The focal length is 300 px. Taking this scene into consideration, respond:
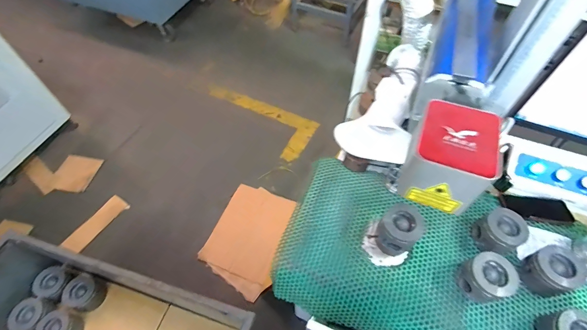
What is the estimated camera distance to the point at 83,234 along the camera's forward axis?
158.8 cm

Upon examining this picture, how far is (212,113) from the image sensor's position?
2168 mm

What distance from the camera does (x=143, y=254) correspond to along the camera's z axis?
165.3cm

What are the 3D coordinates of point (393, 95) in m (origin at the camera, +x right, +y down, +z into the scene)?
(0.225, -0.156, 0.678)

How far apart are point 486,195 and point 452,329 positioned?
382mm

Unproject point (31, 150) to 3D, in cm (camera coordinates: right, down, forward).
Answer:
(-156.3, -8.7, 180.1)

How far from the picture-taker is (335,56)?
2.481m

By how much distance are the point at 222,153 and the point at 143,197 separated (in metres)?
0.569

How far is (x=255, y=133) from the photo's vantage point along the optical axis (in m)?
2.088

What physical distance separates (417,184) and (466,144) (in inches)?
3.23

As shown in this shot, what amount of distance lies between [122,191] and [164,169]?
27.5cm

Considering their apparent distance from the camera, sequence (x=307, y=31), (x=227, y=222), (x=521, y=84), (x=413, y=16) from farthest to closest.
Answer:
(x=307, y=31) > (x=227, y=222) > (x=413, y=16) > (x=521, y=84)

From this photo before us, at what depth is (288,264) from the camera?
2.337 feet

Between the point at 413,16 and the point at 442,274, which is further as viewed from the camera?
the point at 413,16

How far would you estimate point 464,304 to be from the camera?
65.1 centimetres

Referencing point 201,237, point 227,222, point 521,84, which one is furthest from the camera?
point 201,237

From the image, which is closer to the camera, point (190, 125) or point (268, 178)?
point (268, 178)

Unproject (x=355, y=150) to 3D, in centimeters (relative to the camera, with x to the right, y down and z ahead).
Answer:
(14.4, -3.5, 70.1)

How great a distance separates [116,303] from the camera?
95.5cm

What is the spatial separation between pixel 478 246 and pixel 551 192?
307 mm

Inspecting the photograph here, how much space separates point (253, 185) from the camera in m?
1.740

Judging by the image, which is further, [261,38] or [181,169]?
[261,38]

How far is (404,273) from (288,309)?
2.696 ft
